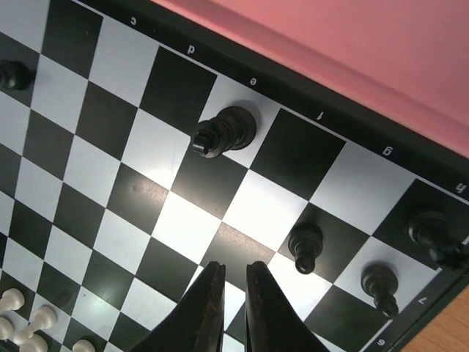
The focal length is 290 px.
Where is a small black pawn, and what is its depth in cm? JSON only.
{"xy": [379, 284], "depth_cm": 12.5}
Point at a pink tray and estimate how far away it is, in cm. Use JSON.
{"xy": [394, 56], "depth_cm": 12.0}
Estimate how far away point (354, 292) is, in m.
0.139
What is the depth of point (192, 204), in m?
0.149
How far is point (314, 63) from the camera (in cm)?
12.3
